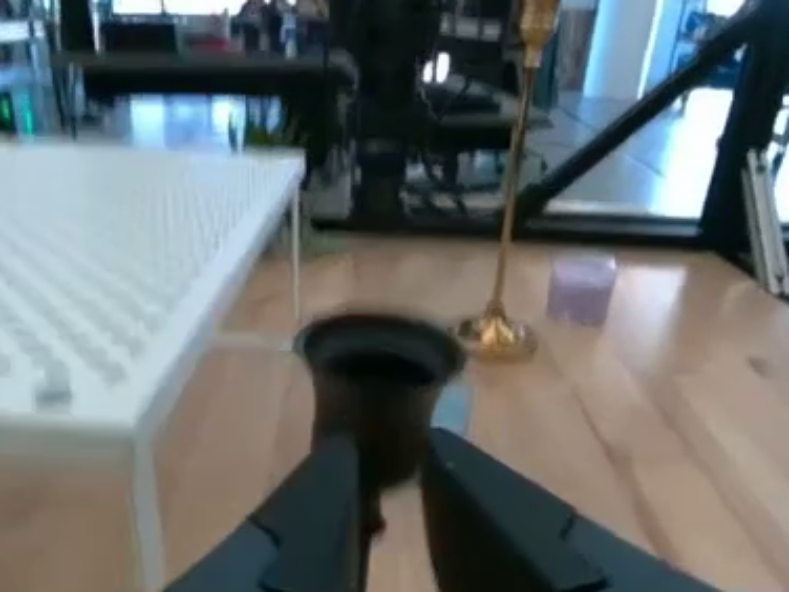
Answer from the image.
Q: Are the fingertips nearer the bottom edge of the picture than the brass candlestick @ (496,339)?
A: yes
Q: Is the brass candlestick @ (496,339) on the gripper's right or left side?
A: right
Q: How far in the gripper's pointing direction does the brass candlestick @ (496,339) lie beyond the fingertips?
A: 369 millimeters
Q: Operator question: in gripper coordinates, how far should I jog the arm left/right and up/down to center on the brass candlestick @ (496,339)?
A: right 118 millimeters; down 117 millimeters
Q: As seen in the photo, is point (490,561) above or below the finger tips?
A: below
